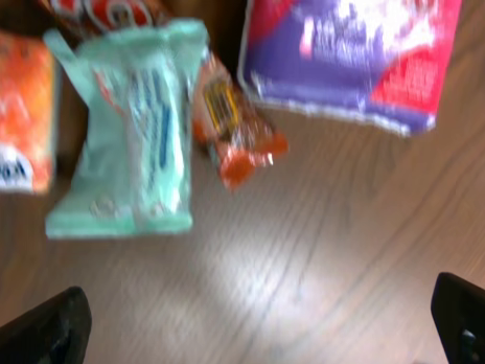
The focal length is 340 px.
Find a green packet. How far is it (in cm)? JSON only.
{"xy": [133, 68], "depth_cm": 16.8}
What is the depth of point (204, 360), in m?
0.274
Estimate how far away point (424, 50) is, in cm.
20.2
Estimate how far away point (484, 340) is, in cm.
7.4
